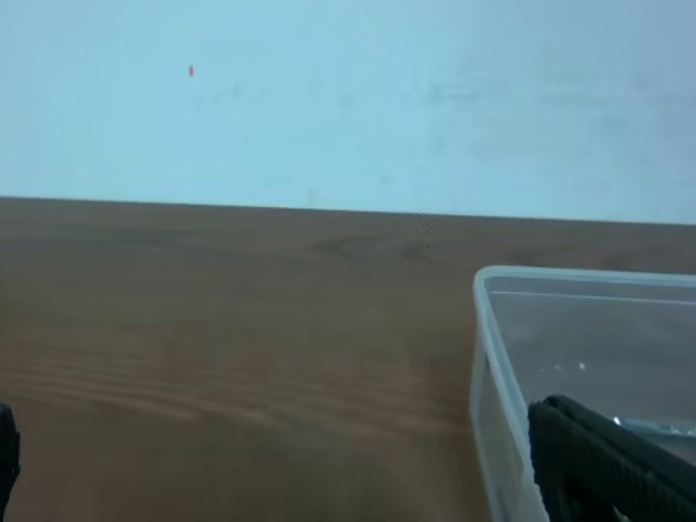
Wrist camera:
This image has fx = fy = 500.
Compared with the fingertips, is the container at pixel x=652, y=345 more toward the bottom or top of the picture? top
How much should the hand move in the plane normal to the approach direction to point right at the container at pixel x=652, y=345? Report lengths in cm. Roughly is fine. 23cm right and 12cm down
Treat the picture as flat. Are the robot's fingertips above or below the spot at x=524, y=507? above
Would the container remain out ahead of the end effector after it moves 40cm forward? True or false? false
